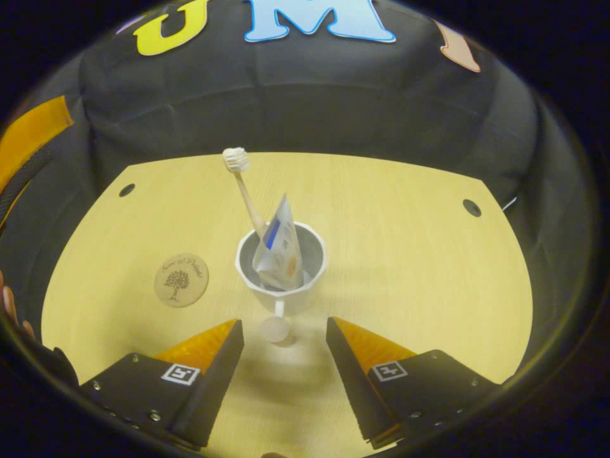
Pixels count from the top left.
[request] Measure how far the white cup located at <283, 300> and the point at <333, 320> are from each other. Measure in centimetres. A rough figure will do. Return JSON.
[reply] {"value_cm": 4}
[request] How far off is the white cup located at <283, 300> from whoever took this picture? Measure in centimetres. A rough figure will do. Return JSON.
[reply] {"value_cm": 15}
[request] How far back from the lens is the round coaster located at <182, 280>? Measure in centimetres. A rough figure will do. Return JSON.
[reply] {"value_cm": 24}
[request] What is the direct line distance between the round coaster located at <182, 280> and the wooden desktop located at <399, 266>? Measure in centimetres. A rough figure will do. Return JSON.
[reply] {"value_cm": 30}
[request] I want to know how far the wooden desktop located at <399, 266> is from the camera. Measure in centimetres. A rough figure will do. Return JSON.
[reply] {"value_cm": 26}
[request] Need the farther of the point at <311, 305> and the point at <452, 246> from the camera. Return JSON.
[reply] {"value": "point at <452, 246>"}
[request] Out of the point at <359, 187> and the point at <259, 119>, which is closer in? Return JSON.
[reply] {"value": "point at <359, 187>"}
